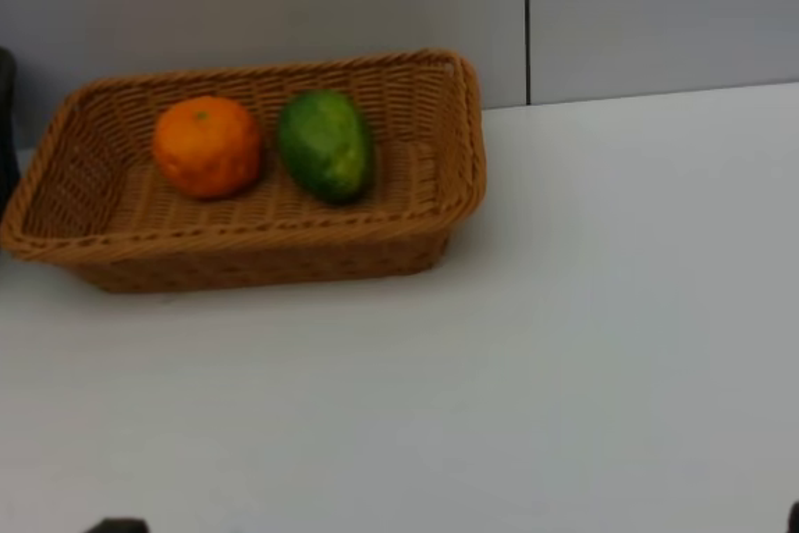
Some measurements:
Find the green fruit and give the pixel. If it isn't there, say "NOT_FOUND". Answer: 326,142
